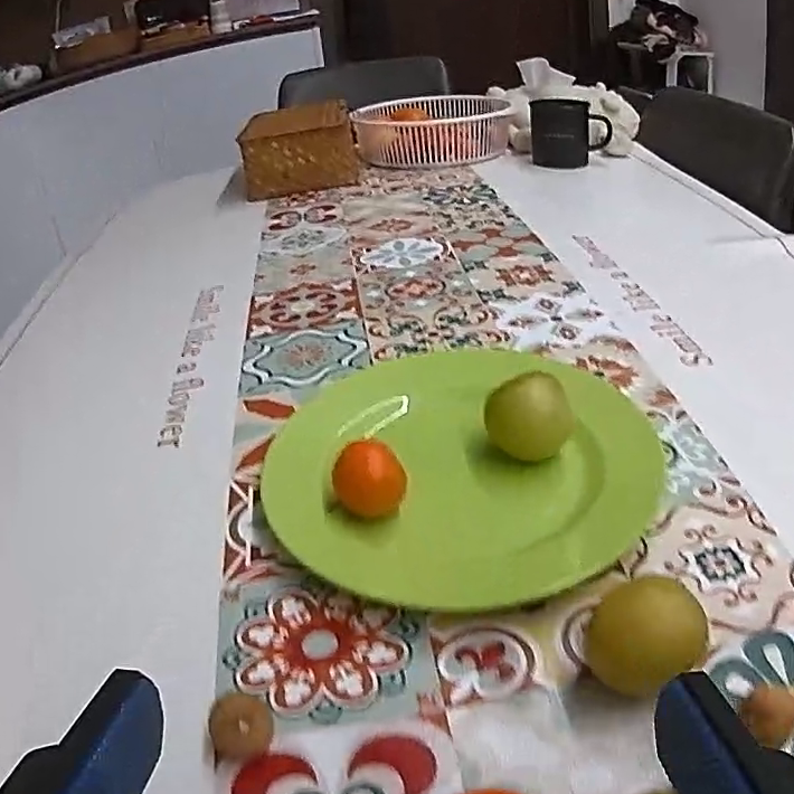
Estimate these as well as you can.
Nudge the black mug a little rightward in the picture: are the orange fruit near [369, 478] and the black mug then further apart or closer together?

further apart

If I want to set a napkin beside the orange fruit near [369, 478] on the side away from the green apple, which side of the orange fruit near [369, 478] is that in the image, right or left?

left

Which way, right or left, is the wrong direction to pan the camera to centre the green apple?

left

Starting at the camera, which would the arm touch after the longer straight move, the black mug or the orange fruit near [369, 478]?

the black mug

